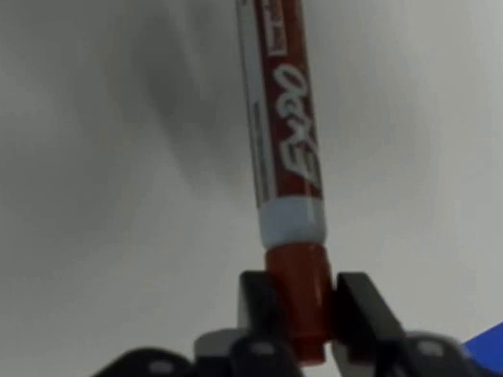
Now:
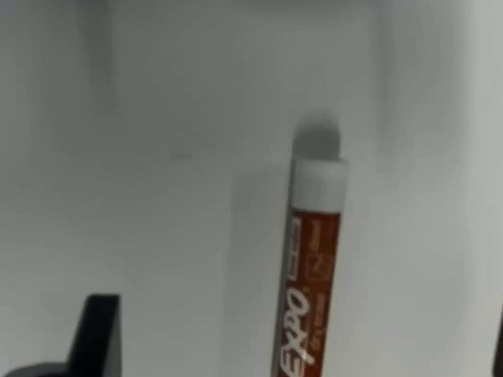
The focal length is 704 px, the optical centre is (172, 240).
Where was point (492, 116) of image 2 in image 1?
out of view
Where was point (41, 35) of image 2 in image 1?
out of view
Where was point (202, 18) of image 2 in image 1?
out of view
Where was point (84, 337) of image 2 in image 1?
on the gripper
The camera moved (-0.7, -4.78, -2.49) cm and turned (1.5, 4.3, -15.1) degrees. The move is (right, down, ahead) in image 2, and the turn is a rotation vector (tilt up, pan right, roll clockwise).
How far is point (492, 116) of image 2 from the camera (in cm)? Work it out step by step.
In image 1: out of view, so can't triangulate
Depth by eye ≈ 26.3 cm
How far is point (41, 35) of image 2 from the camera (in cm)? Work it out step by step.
In image 1: out of view, so can't triangulate
Depth by eye ≈ 20.9 cm
